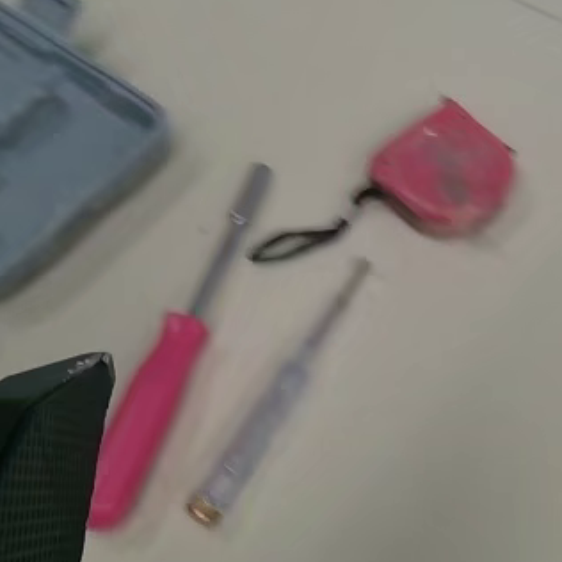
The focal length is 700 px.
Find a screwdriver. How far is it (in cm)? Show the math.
Pixel: (141, 424)
Opposite edges: (158, 338), (199, 356)
Span in pixels = sqrt((199 - 158)^2 + (356 - 338)^2) = 45 px
Physical span ≈ 1.7 cm
Distance from the camera = focal length * physical span / span in pixels = 700 * 1.7 / 45 = 26.4 cm
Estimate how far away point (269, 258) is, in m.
0.301
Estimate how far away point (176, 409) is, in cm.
26.5
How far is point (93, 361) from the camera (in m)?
0.097
